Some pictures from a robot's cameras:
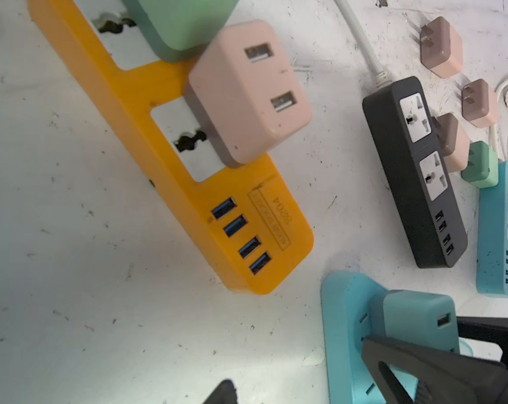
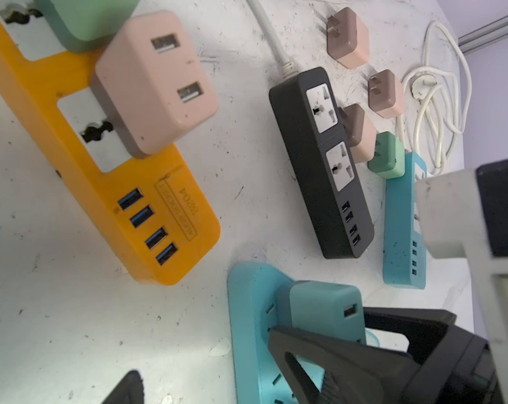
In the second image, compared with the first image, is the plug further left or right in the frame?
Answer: left
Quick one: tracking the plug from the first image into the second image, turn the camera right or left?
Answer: left
